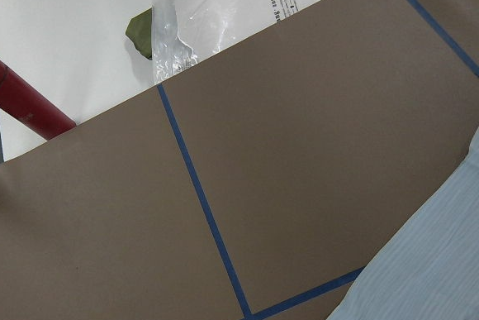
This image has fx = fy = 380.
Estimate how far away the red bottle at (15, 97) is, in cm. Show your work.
True span ≈ 6.2 cm
Endpoints: (4, 111), (28, 84)
Span in the image = √((28 - 4)² + (111 - 84)²) = 36 px
Distance from the camera = focal length · true span / span in the image = 380 · 6.2 / 36 = 65.4 cm
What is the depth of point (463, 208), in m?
0.446
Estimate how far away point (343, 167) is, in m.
0.504
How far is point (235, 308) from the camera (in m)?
0.478
